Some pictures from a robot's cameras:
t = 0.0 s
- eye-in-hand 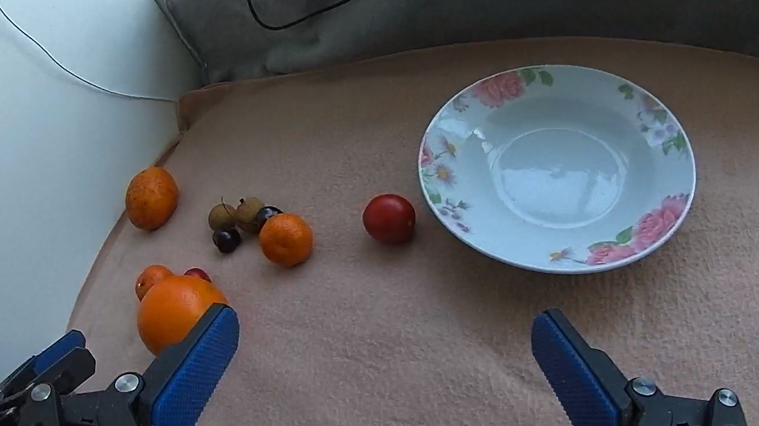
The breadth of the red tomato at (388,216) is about 1.3 inches.
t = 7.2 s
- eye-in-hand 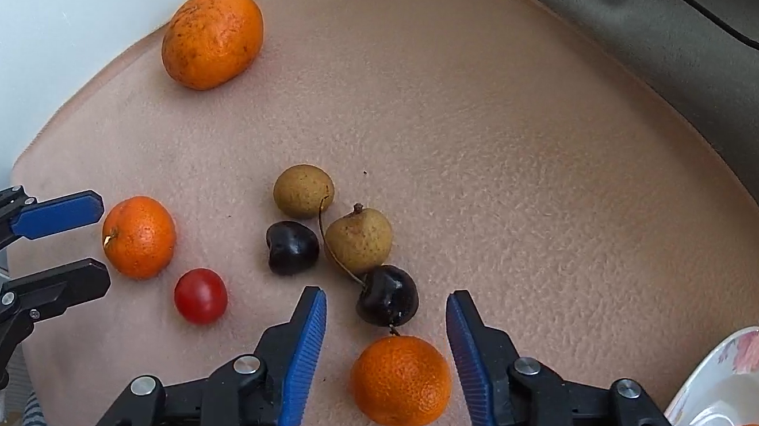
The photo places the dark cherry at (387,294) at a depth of 5.2 inches.
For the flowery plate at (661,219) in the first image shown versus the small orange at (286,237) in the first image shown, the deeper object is the small orange.
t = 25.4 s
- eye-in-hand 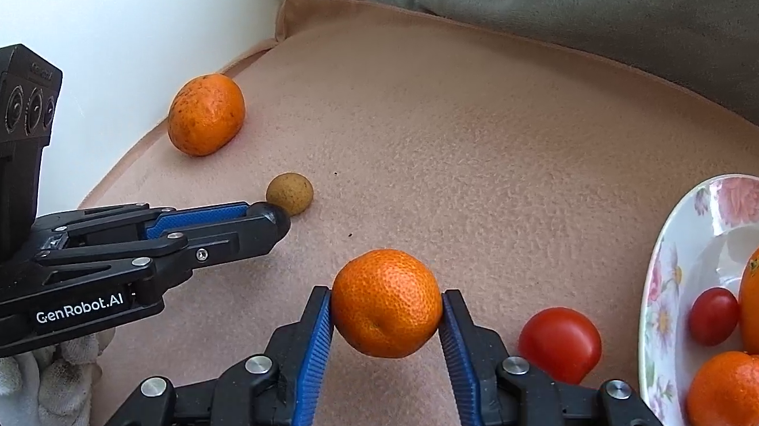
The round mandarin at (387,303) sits 4.0 inches from the camera.
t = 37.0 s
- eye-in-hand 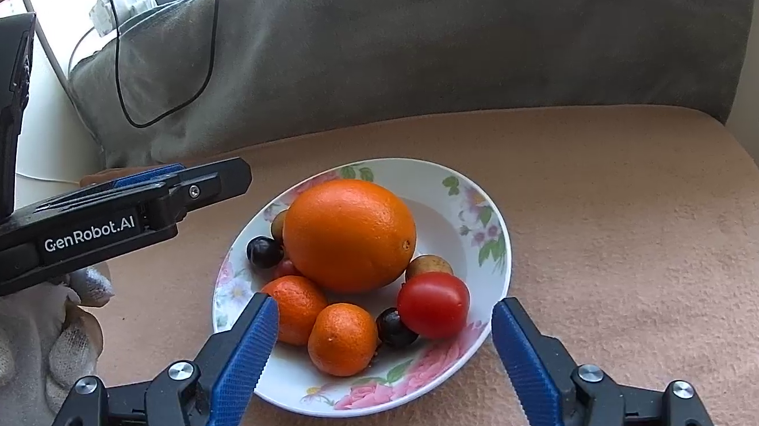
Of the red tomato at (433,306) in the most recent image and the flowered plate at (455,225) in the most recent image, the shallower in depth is the red tomato.
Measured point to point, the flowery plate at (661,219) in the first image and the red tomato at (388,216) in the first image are 6.3 inches apart.
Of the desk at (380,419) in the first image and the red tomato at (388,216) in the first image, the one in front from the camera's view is the desk.
